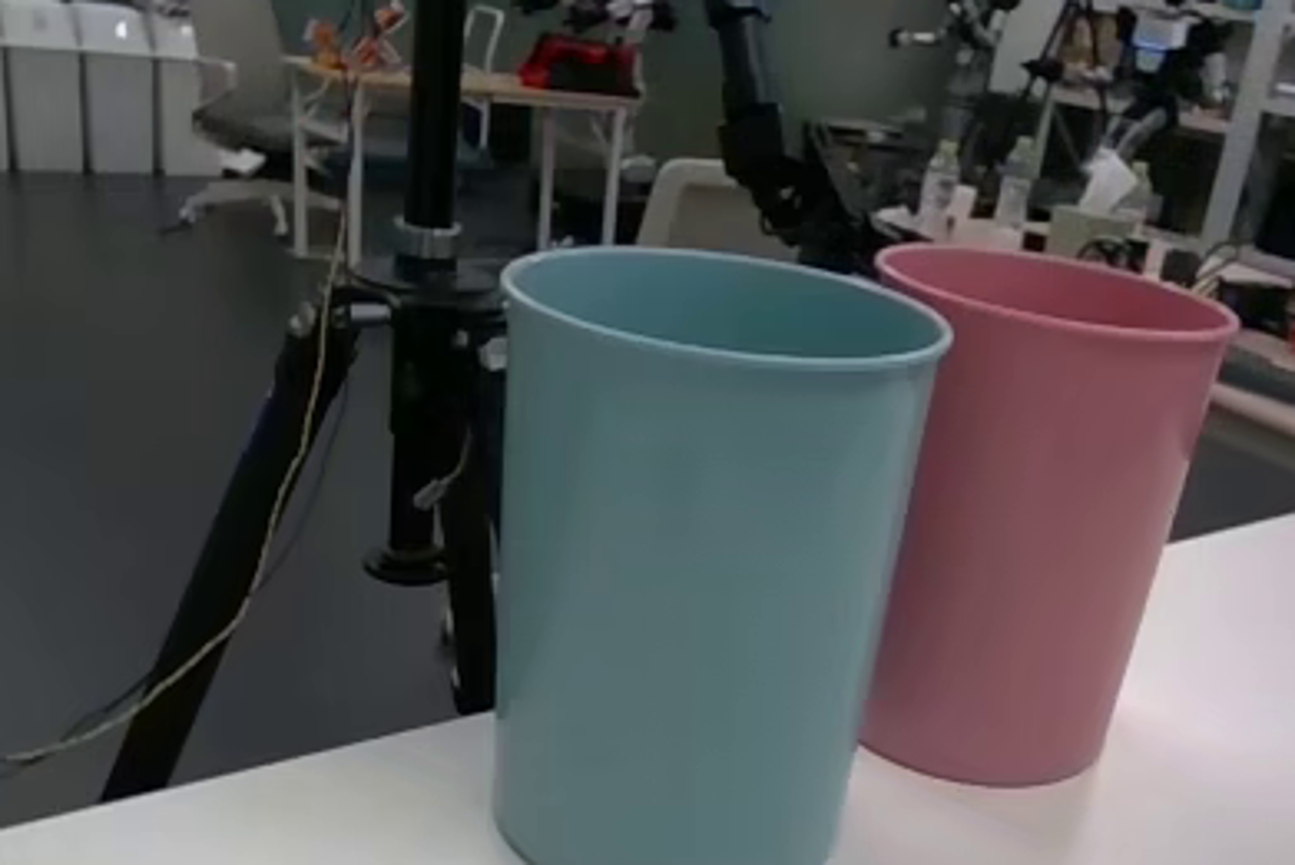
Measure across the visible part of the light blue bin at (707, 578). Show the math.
Physical span ≈ 14.4 cm
Opposite edges: (498, 577), (888, 586)
Apparent span = √((888 − 498)² + (586 − 577)²) = 390 px
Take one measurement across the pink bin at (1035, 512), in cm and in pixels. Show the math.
Physical span ≈ 26.5 cm
Opposite edges: (1039, 782), (1057, 255)
Apparent span = √((1057 − 1039)² + (782 − 255)²) = 527 px
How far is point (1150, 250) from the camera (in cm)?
267.7
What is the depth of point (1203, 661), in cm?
77.8
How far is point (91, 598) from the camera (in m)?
2.42
